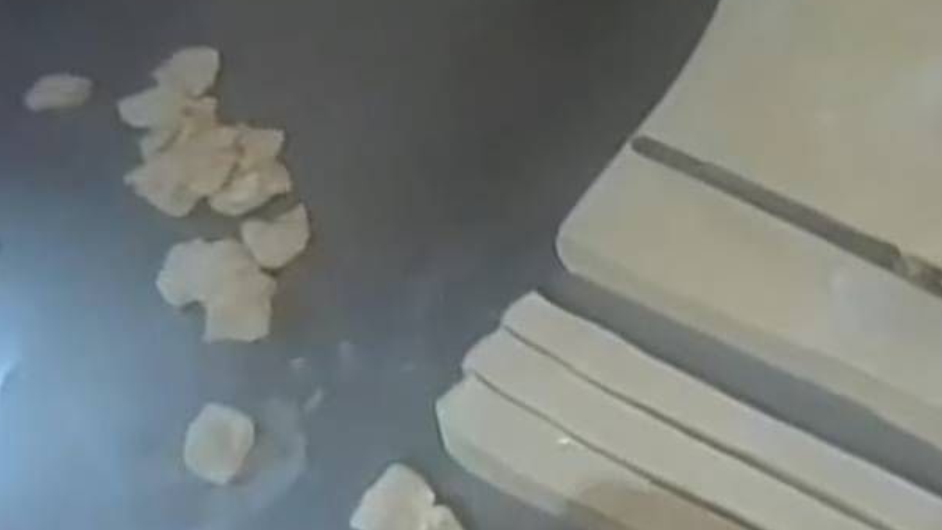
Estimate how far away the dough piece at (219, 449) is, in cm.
74.2
